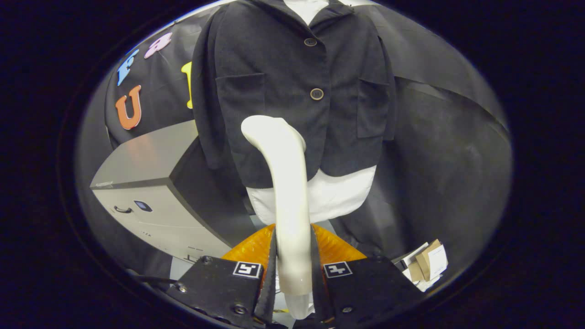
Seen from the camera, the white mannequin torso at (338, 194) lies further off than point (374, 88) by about 0.119 metres.
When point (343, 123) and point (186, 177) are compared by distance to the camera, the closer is point (186, 177).
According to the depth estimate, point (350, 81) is 0.209 metres from the camera.
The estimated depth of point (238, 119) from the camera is 0.211 metres.
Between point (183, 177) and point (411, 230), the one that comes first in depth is point (183, 177).
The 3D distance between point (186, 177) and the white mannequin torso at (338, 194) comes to 0.323 metres.
